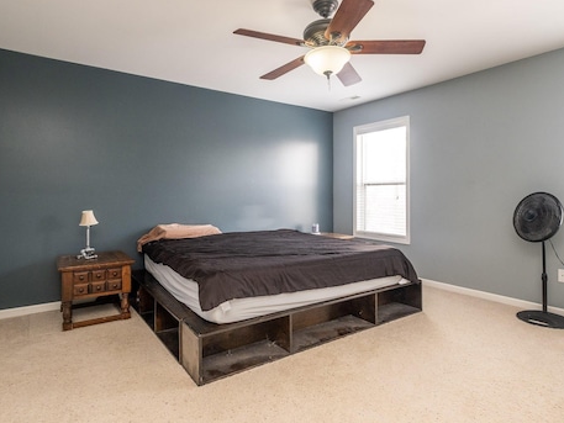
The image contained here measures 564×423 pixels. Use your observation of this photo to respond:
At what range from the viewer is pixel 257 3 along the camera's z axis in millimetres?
2456

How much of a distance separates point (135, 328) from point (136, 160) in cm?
189

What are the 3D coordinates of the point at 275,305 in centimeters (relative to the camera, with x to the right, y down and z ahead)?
(-3, 66, 258)

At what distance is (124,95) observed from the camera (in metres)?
4.04

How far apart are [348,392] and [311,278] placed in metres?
0.84

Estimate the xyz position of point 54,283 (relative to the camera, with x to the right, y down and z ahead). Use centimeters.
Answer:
(-226, 70, 375)

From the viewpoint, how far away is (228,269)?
8.05ft

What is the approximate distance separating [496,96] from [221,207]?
11.5 feet

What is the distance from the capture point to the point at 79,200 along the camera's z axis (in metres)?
3.85

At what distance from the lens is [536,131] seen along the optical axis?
332 centimetres

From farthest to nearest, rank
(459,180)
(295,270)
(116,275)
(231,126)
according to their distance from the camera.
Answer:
(231,126), (459,180), (116,275), (295,270)

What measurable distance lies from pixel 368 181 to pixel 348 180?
0.37m

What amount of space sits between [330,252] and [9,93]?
3390mm

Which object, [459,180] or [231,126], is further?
[231,126]

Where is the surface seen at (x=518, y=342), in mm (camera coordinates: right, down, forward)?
(1861, 1020, 2707)

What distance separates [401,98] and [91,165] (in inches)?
152

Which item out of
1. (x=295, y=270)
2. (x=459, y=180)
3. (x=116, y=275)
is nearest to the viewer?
(x=295, y=270)

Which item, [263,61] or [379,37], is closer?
[379,37]

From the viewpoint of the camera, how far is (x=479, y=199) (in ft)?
12.6

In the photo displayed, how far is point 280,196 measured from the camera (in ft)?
17.2

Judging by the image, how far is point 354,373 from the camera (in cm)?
233

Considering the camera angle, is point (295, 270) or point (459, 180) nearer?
point (295, 270)

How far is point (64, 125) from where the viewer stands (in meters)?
3.75
